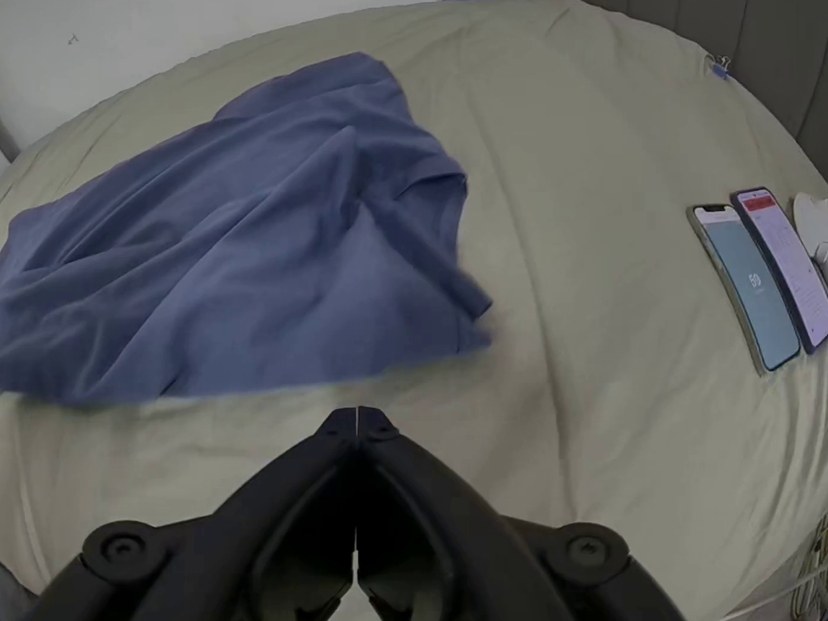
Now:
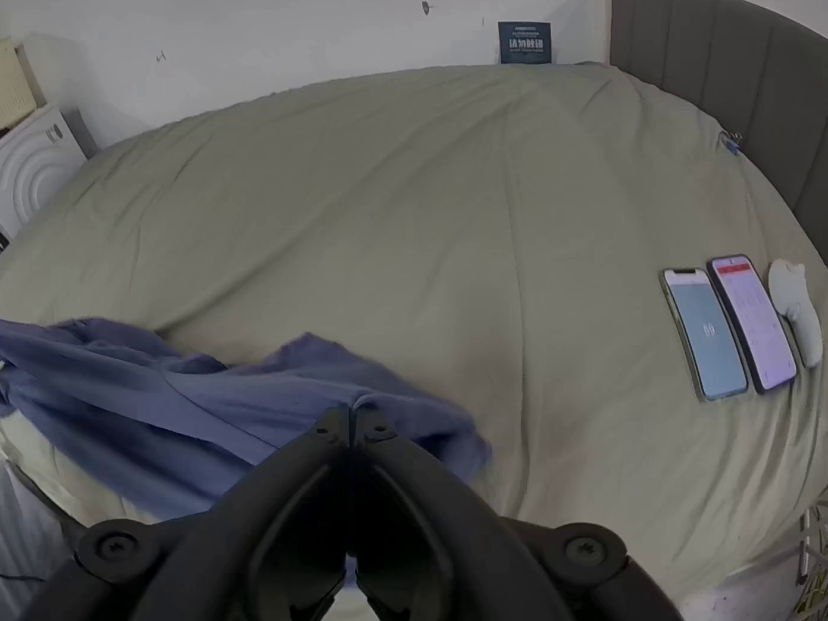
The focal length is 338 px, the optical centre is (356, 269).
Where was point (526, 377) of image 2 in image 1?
[551, 385]
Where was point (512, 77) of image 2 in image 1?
[458, 8]
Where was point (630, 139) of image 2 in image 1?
[609, 61]
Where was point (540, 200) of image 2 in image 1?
[520, 126]
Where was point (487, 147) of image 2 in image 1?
[441, 73]
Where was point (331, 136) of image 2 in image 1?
[248, 85]
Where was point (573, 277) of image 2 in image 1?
[587, 222]
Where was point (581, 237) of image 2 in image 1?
[584, 169]
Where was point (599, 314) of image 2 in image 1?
[632, 273]
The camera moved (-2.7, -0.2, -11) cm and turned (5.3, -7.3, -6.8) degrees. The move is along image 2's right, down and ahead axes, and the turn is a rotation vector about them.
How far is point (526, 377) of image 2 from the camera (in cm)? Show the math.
Match in image 1: (551, 385)
Lens distortion: too large to triangulate
Depth ≈ 23.5 cm
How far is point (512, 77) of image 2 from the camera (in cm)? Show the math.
Match in image 1: (458, 8)
Lens distortion: too large to triangulate
Depth ≈ 67.7 cm
